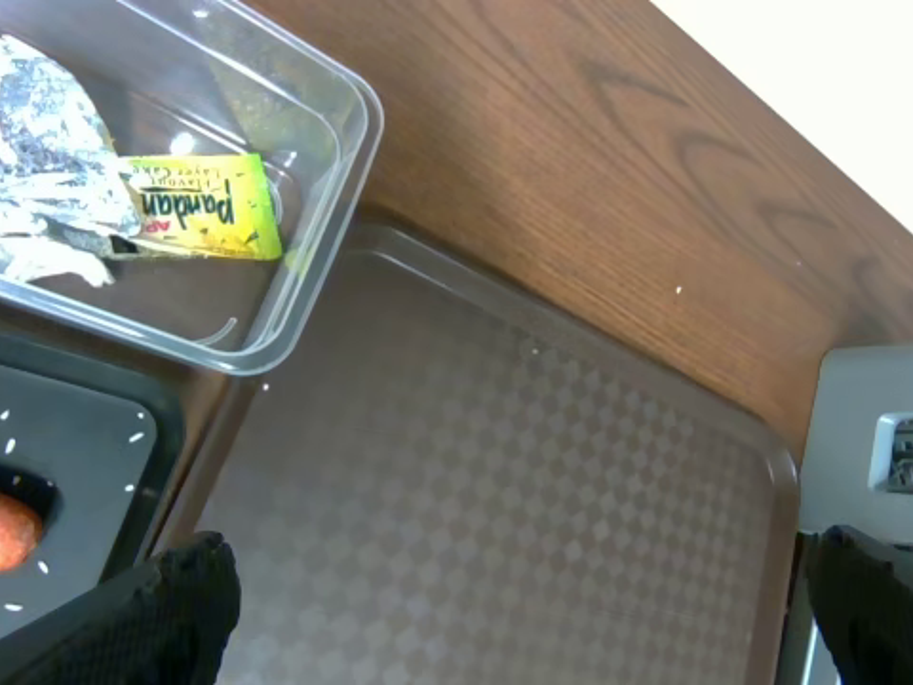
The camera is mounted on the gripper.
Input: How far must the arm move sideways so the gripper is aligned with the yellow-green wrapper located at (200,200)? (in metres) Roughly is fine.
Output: left 0.15
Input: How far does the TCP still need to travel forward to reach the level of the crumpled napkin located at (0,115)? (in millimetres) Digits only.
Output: 179
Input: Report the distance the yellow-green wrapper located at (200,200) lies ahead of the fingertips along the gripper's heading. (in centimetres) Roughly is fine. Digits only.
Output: 23
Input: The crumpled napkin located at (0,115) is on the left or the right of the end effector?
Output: left
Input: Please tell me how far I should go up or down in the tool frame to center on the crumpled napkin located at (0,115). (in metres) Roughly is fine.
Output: up 0.05
